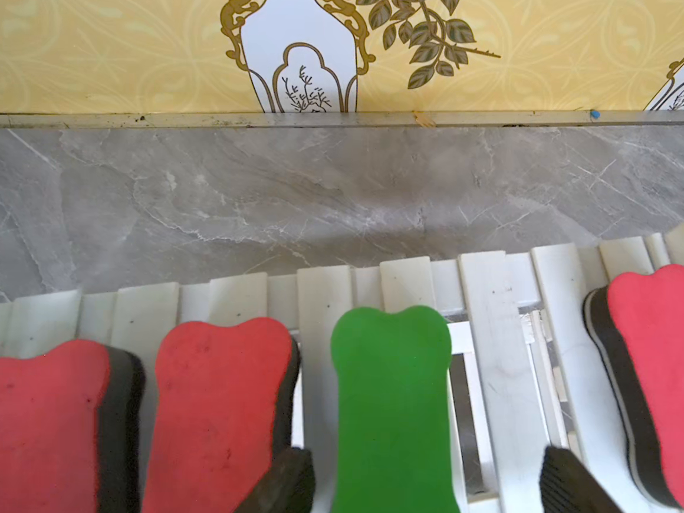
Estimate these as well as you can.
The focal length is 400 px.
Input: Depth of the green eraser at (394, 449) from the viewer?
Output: 11.5 centimetres
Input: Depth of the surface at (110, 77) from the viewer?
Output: 51.3 centimetres
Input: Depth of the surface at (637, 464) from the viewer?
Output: 11.2 centimetres
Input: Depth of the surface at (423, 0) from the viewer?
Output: 39.6 centimetres
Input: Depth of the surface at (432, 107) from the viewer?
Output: 53.3 centimetres
